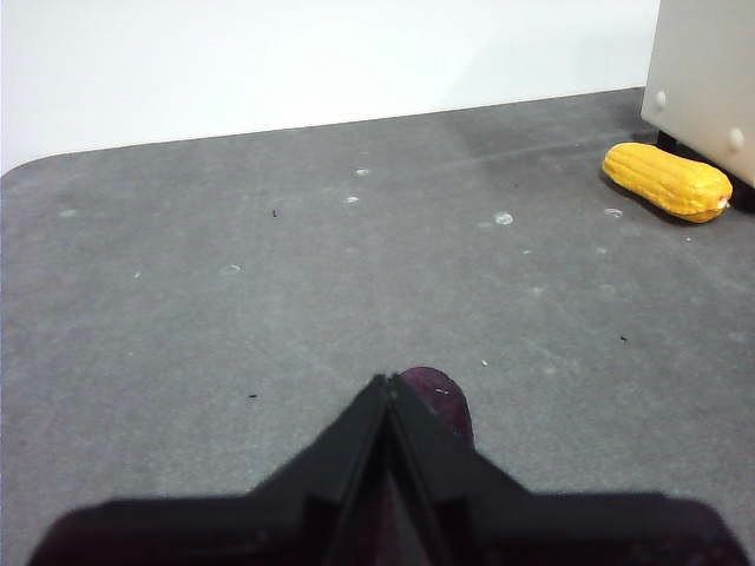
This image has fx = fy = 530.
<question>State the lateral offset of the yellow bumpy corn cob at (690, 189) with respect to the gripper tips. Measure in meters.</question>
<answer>0.228 m to the right</answer>
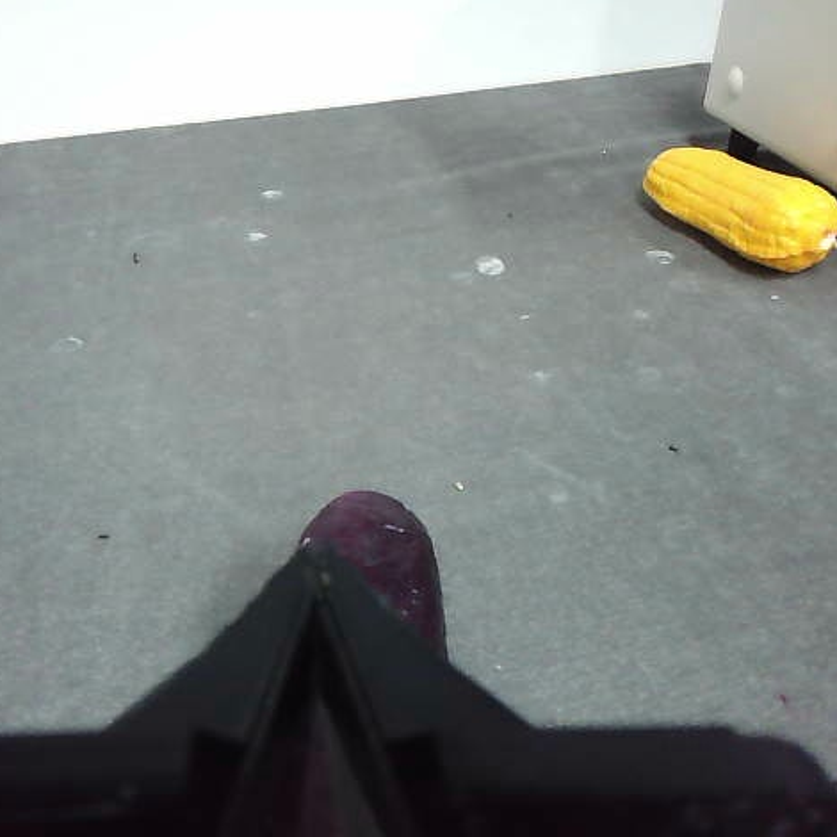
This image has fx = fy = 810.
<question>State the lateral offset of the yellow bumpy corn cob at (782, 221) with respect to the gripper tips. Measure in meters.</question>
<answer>0.226 m to the right</answer>
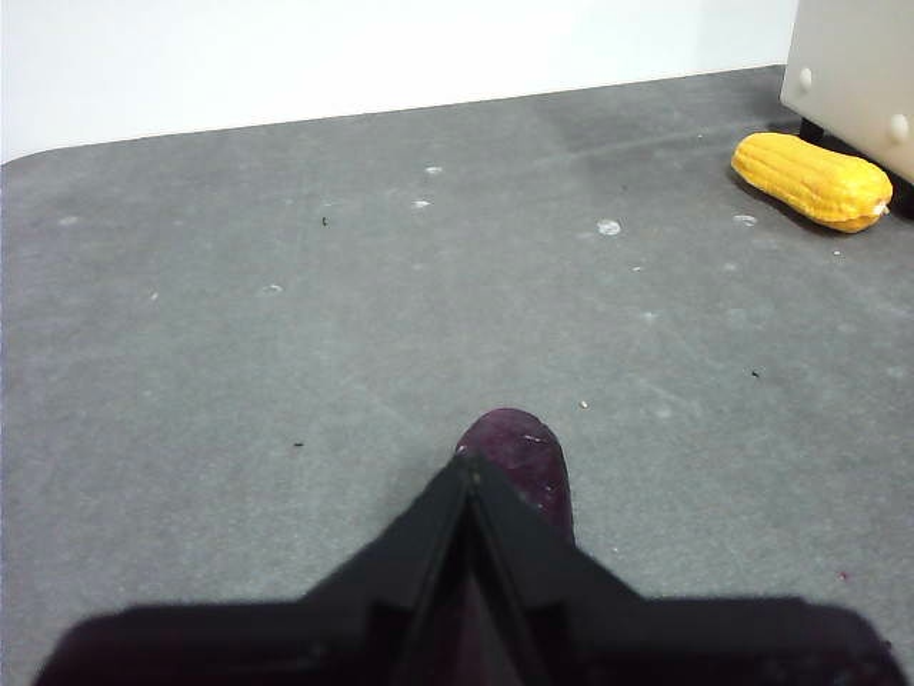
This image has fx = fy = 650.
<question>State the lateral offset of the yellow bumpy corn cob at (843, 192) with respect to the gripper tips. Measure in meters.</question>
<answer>0.226 m to the right</answer>
